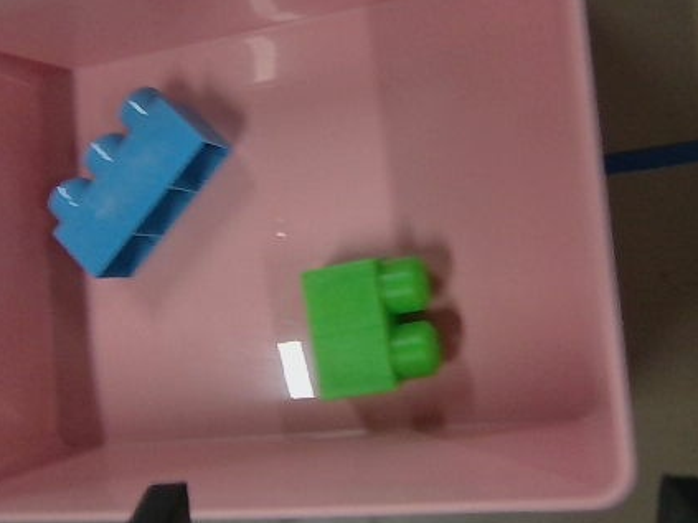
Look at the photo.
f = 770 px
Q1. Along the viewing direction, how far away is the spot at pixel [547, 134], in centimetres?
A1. about 37 centimetres

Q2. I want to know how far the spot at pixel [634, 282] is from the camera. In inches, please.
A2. about 14 inches

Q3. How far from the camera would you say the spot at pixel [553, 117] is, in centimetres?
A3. about 37 centimetres

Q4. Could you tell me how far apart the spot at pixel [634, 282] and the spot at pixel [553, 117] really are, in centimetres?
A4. about 9 centimetres

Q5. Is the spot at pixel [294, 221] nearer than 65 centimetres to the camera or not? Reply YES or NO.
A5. YES

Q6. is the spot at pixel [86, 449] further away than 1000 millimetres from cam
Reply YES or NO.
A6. NO

